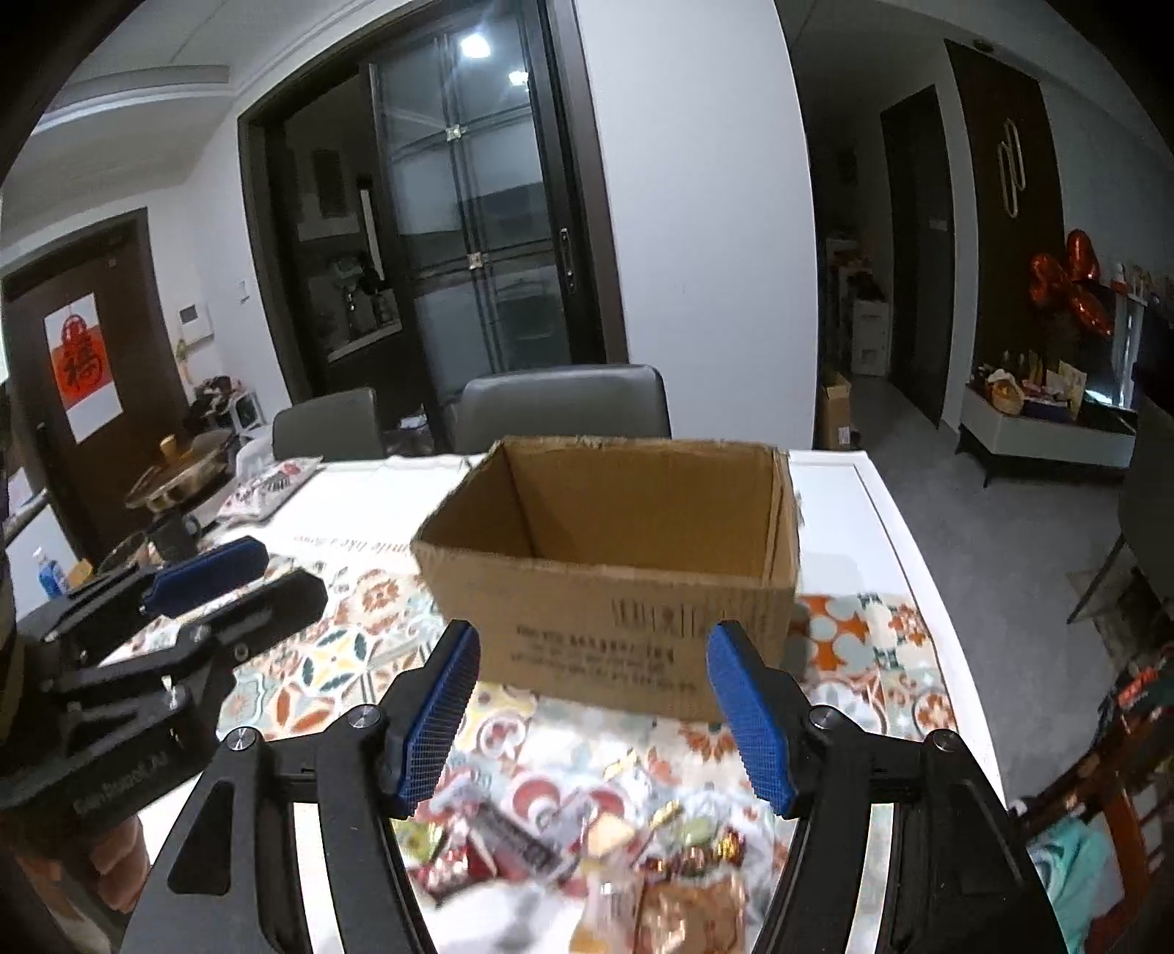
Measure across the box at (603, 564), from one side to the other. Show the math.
Actual size ≈ 20.2 cm
Opposite edges: (597, 705), (609, 439)
Size in pixels = √((609 - 597)² + (705 - 439)²) = 266 px
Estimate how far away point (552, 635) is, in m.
0.27
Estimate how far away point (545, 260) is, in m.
1.33
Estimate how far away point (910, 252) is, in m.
2.10
